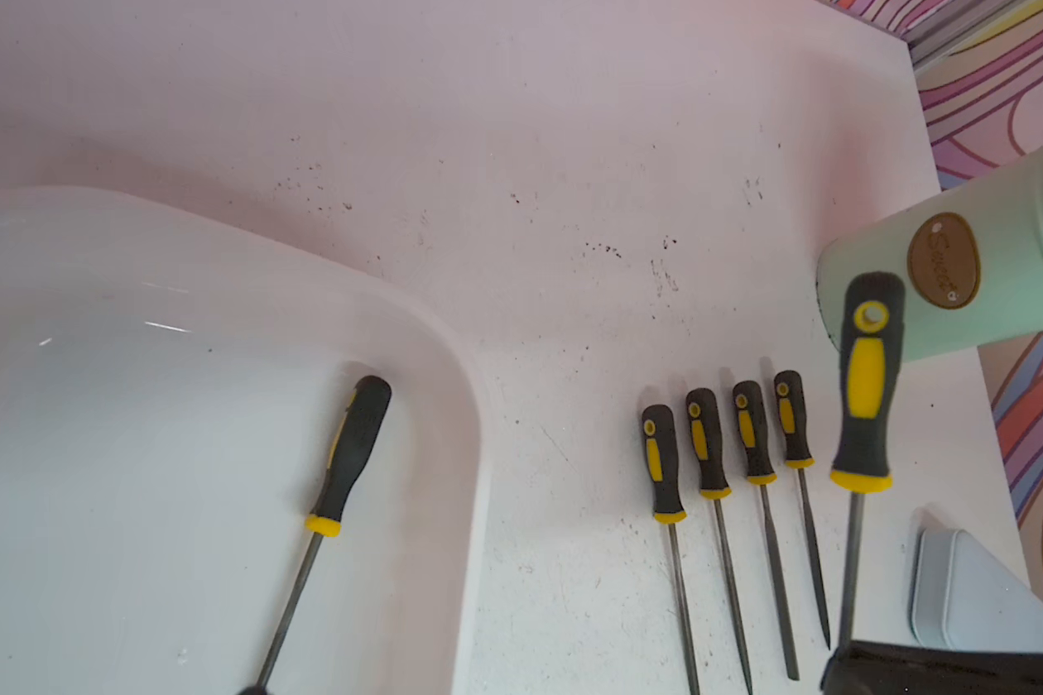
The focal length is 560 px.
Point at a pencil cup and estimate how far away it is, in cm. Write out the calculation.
Position in the image: (994, 251)
Endpoints: (960, 186), (995, 341)
Apparent size = sqrt((995 - 960)**2 + (341 - 186)**2) = 159 px
Physical size ~ 9.6 cm
Depth = focal length * physical size / apparent size = 560 * 9.6 / 159 = 33.8 cm
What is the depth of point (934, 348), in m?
0.394
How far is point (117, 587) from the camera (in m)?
0.190
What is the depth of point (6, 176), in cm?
19.3
